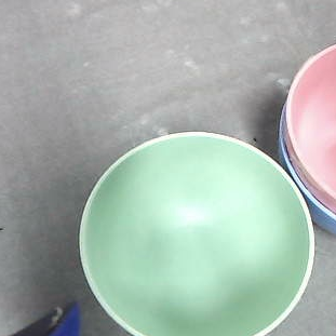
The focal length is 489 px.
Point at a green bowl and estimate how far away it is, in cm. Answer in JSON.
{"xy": [195, 244], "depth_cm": 39.5}
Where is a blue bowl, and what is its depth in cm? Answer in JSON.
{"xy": [334, 222], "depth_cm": 34.3}
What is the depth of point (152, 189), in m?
0.375
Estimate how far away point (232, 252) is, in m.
0.387
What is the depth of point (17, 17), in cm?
47.7
